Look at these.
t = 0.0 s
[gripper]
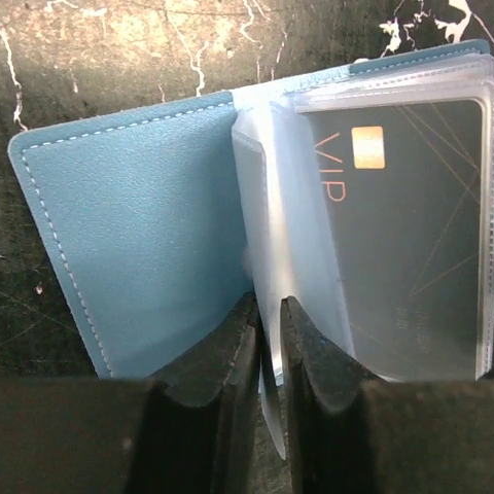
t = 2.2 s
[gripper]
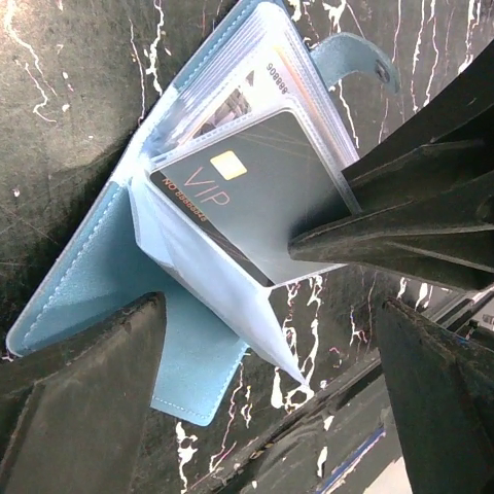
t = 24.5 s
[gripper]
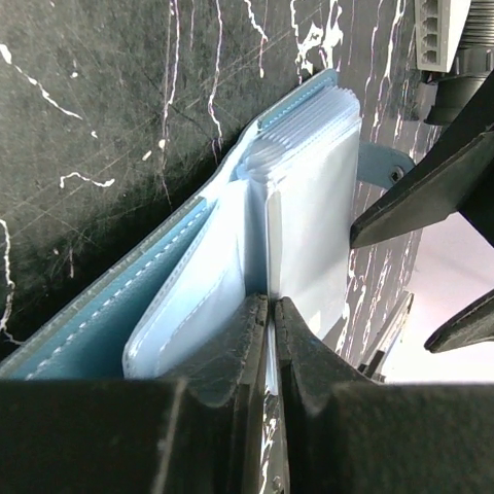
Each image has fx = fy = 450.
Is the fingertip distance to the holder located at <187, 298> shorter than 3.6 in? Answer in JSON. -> {"value": true}
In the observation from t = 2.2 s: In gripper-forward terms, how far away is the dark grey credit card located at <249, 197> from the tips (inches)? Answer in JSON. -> {"value_in": 1.2}
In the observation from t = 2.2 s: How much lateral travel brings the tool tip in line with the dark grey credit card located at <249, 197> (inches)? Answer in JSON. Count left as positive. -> {"left_in": 0.3}
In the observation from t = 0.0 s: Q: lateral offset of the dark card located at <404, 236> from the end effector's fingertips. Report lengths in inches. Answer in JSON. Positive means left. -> {"left_in": -1.5}
